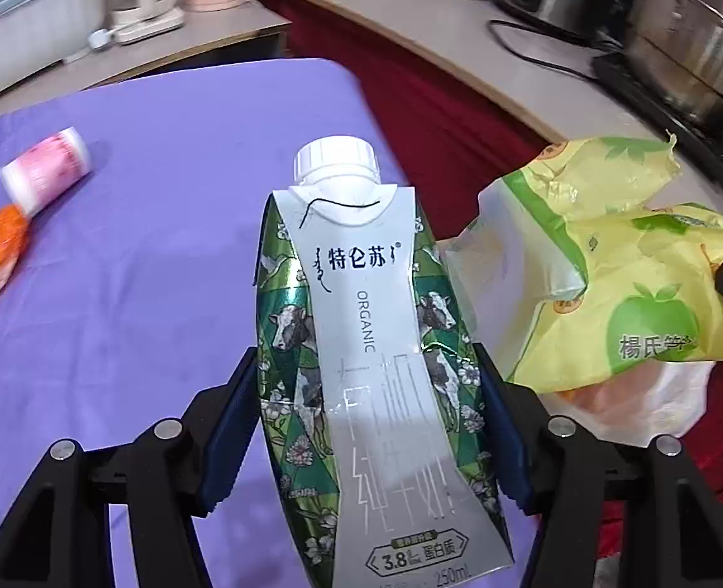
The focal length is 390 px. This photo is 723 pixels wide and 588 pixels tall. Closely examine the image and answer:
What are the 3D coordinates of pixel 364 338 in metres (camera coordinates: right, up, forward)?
(0.001, -0.011, 0.098)

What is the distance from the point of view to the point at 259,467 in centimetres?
21.2

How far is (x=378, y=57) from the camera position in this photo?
589mm

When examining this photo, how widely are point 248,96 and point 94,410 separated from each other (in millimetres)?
363

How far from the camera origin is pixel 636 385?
28.2 cm

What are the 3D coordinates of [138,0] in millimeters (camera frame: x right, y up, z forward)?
(-416, 520, 470)

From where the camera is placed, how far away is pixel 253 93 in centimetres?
39.8

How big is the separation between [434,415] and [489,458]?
1.9 centimetres

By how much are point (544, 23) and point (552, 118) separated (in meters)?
0.368

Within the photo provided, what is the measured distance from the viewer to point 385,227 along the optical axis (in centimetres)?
10.9

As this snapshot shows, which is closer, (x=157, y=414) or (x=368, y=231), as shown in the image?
(x=368, y=231)

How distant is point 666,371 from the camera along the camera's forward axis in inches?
9.92

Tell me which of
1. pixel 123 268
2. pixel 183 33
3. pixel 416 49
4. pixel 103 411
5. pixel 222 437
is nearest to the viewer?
pixel 222 437

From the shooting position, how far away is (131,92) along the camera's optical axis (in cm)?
37.8

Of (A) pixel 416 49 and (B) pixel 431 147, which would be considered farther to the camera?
(B) pixel 431 147

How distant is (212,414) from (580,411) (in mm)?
228

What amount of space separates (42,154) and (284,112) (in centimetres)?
26.1

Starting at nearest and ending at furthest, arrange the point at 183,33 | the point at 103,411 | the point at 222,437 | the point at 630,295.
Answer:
the point at 222,437, the point at 630,295, the point at 103,411, the point at 183,33

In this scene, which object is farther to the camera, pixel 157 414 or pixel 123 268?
pixel 123 268

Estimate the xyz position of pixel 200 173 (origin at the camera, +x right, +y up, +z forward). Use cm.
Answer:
(-14.9, 10.8, 32.3)

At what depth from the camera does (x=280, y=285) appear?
0.100 m

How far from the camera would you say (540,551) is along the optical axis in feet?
0.151

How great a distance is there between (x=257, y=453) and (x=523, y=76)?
52.4 centimetres
